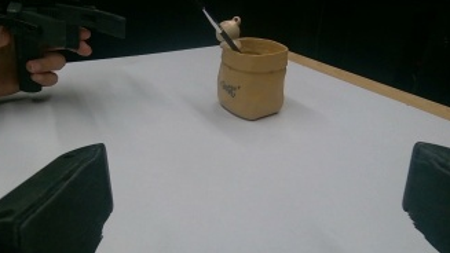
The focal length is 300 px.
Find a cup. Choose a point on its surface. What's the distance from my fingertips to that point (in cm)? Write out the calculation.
Where the fingertips would meet: at (252, 150), depth ≈ 11.2 cm
Cup: at (252, 69), depth ≈ 31.6 cm
Ahead = object depth − fingertip depth = 31.6 − 11.2 = 20.4 cm
Right of the fingertips ≈ 1.6 cm
Down from the fingertips ≈ -7.4 cm
Distance = √(ahead² + right² + down²) = √(20.4² + 1.6² + (-7.4)²) = 21.8 cm
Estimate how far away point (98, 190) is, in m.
0.079
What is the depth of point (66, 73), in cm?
46.8
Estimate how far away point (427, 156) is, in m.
0.076
